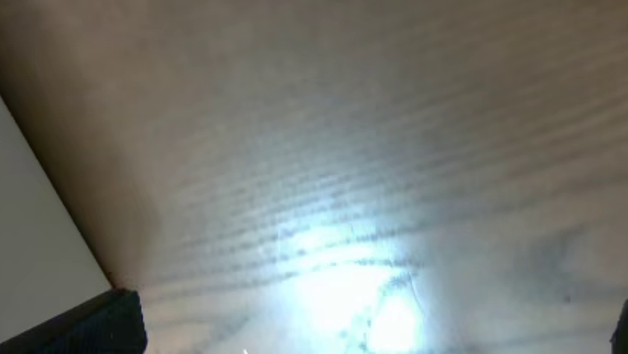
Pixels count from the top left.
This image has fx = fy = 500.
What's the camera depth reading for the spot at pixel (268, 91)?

208 millimeters

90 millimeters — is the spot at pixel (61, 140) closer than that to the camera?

No

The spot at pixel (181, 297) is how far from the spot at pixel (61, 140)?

89 millimeters

